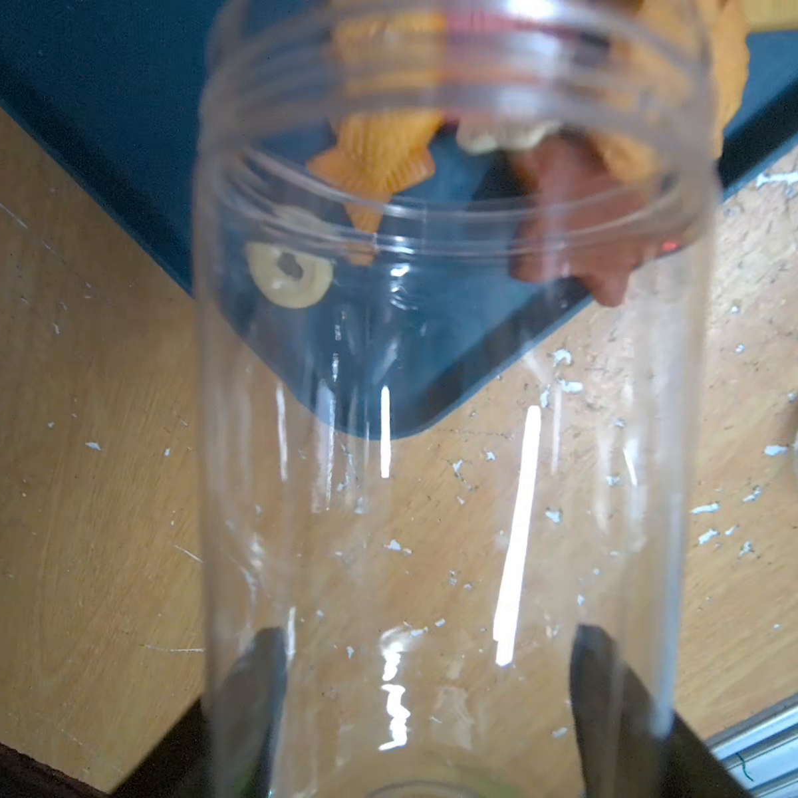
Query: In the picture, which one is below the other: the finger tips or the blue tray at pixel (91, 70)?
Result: the finger tips
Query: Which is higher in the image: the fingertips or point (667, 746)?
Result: the fingertips
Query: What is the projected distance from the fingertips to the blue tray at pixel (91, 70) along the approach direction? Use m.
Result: 0.100
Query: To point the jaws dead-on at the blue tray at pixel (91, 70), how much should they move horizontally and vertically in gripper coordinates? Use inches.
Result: left 3.9 and up 4.4
